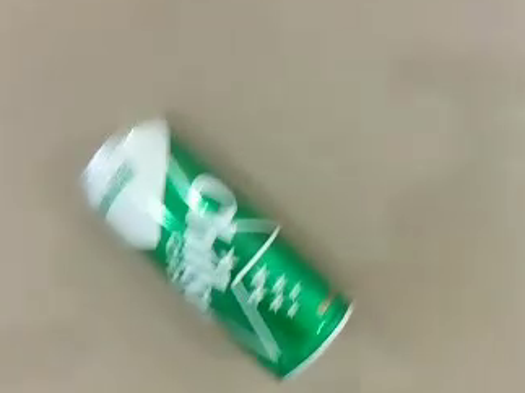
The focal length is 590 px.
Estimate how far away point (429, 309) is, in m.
0.270
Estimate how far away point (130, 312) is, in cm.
29.8
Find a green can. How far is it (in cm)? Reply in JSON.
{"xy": [225, 254], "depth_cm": 23.7}
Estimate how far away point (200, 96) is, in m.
0.265
